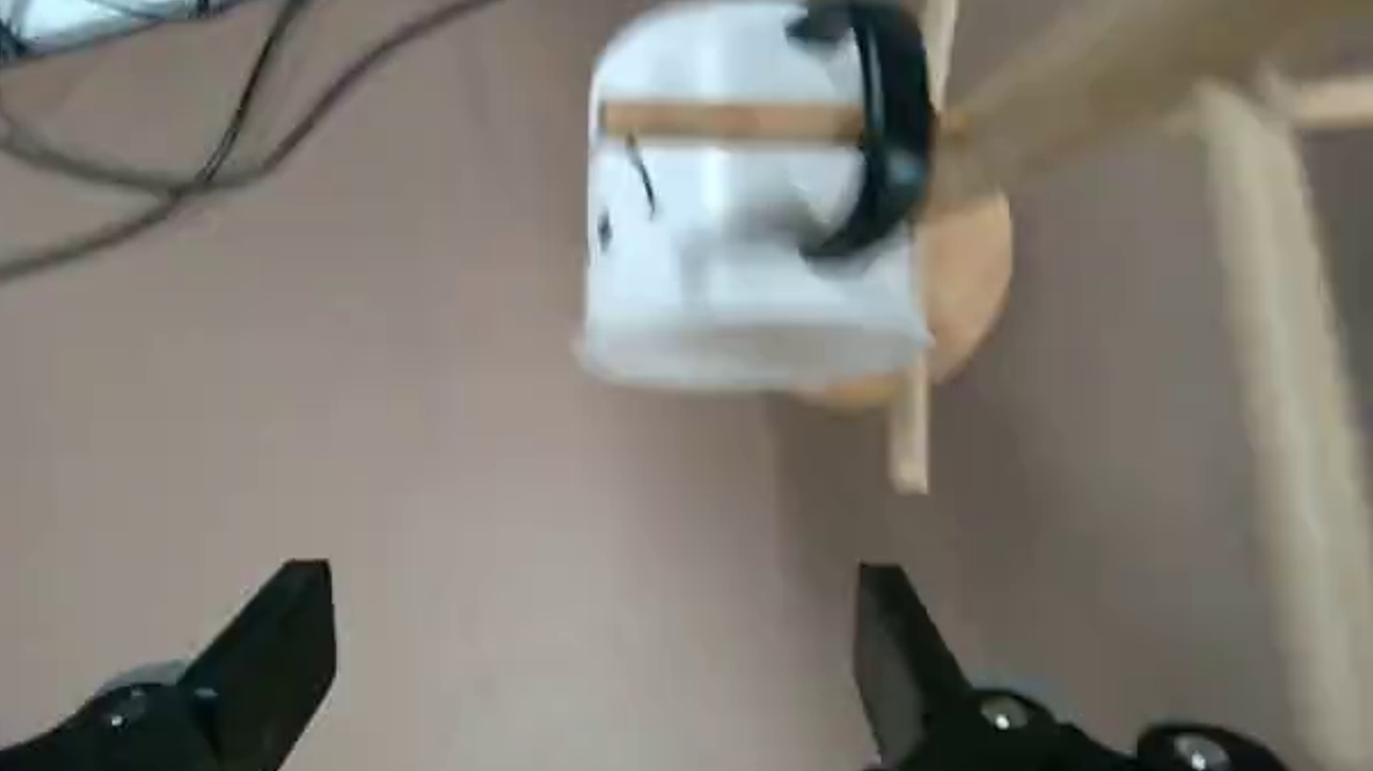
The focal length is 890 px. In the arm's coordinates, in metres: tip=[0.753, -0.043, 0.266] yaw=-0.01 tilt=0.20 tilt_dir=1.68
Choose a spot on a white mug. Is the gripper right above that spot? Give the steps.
White mug: pixel (724, 218)
Spot straight below the gripper: (652, 435)
Error right in the image ≈ 0.023 m
Error up in the image ≈ 0.068 m
Image right, in the arm's axes = (cos(yaw), sin(yaw)) = (cos(-0.01), sin(-0.01)) = (1.000, -0.010)
Image up, in the arm's axes = (-sin(yaw), cos(yaw)) = (0.010, 1.000)
Move = error right · image right + error up · image up = 0.023 · (1.000, -0.010) + 0.068 · (0.010, 1.000) = (0.024, 0.068) m
Goal = tip + move = (0.753, -0.043) + (0.024, 0.068) = (0.777, 0.025) m
Length of the move = √(0.024² + 0.068²) = 0.072 m
Lined up (within 0.02 m)? 0.072 ≥ 0.02, so no
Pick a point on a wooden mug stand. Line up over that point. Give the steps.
Wooden mug stand: pixel (966, 275)
Spot straight below the gripper: (652, 435)
Error right in the image ≈ 0.142 m
Error up in the image ≈ 0.074 m
Image right, in the arm's axes = (cos(yaw), sin(yaw)) = (cos(-0.01), sin(-0.01)) = (1.000, -0.010)
Image up, in the arm's axes = (-sin(yaw), cos(yaw)) = (0.010, 1.000)
Move = error right · image right + error up · image up = 0.142 · (1.000, -0.010) + 0.074 · (0.010, 1.000) = (0.143, 0.073) m
Goal = tip + move = (0.753, -0.043) + (0.143, 0.073) = (0.896, 0.030) m
Length of the move = √(0.143² + 0.073²) = 0.161 m
Lined up to begin with (within 0.02 m)? 0.161 ≥ 0.02, so no
